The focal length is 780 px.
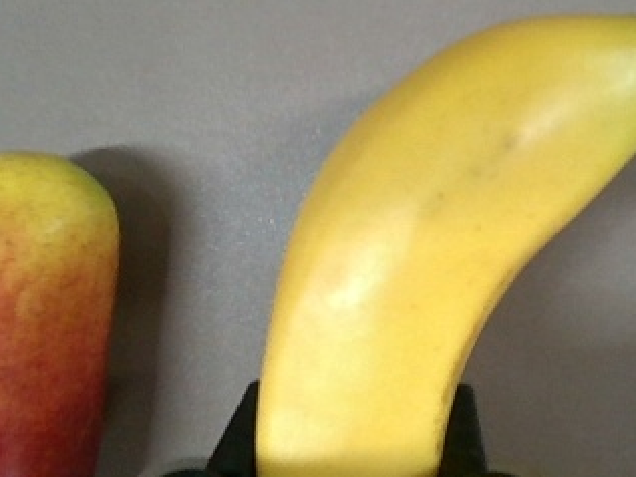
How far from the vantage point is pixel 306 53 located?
19.9 centimetres

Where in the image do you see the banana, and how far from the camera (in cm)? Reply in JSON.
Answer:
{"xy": [421, 274], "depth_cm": 12.1}

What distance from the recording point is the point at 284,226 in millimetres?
204

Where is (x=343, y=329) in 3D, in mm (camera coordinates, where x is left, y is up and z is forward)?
(-4, -14, 123)

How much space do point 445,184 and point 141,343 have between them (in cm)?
12.6

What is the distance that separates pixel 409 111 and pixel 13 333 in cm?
10.4

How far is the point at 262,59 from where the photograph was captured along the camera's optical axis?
20.2cm

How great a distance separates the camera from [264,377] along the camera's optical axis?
132mm

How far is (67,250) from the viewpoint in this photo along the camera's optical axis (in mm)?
182

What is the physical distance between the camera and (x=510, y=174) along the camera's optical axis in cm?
11.7

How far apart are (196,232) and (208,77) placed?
41 mm

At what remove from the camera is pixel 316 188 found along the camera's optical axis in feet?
0.442

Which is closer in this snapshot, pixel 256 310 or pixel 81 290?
pixel 81 290

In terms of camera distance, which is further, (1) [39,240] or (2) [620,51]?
(1) [39,240]

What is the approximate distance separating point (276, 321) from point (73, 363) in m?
0.076

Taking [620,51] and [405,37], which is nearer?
[620,51]

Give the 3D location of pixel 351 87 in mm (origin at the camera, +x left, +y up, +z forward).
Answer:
(-9, 38, 196)

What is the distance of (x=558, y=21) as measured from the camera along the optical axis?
0.407ft
